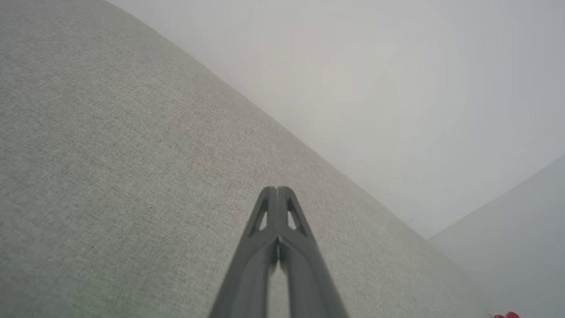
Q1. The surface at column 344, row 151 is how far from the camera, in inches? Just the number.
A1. 27.9

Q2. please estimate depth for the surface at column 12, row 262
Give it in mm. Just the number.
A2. 131

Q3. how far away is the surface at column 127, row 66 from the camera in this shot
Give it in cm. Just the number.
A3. 29.5

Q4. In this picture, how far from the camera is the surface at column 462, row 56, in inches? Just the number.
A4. 21.6

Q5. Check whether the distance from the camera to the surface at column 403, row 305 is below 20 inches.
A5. Yes.

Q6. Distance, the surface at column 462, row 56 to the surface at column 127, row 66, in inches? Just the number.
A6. 24.4

